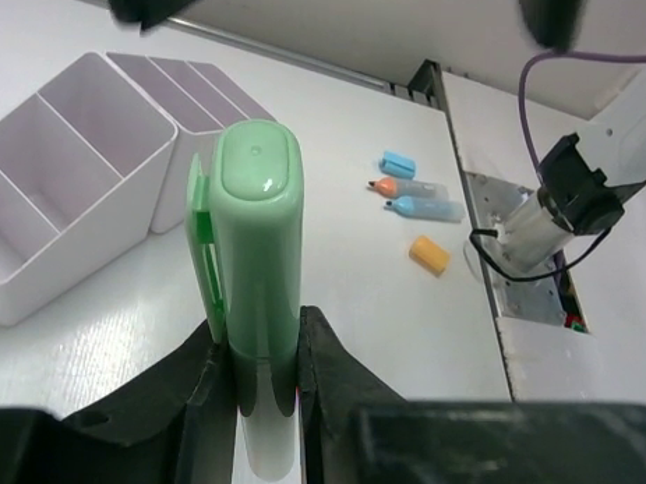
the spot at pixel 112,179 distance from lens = 36.7 cm.
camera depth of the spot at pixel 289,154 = 8.6 cm.
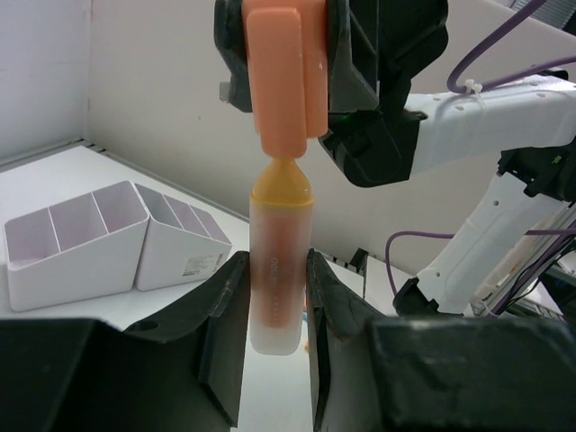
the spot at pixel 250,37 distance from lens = 9.2 cm.
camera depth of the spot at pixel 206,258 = 55.0 cm.
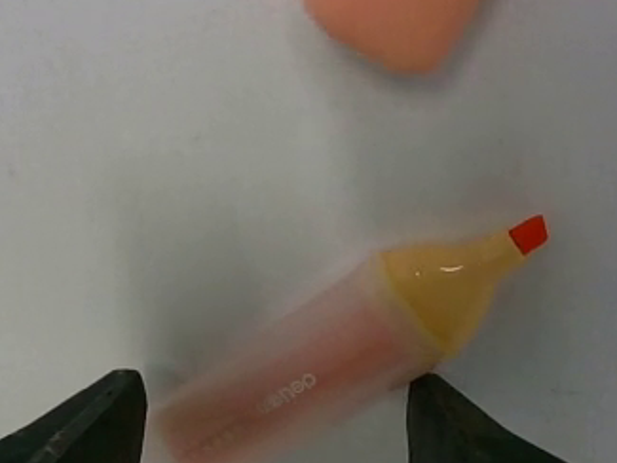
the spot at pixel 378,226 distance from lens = 13.6 cm.
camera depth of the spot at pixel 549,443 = 14.6 cm.
